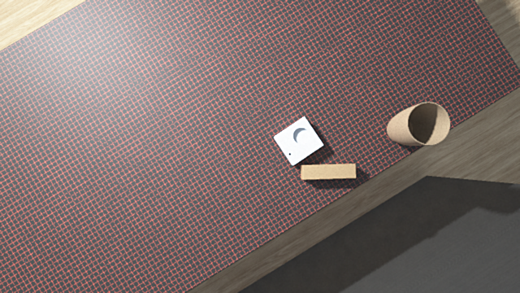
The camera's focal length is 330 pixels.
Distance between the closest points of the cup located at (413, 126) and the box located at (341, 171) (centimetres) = 11.1
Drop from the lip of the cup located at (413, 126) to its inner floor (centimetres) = 14.3
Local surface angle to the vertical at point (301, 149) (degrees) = 90
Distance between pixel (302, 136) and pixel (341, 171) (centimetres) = 12.6
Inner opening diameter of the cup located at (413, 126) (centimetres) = 8.8
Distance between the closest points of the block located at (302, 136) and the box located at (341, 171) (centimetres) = 1.3
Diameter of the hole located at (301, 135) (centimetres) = 4.2
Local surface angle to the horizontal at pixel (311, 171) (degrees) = 0
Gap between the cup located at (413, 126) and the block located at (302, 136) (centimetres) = 16.4
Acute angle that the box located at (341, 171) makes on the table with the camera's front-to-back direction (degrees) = 86
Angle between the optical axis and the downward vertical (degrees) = 2
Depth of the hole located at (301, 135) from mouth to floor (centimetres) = 1.2
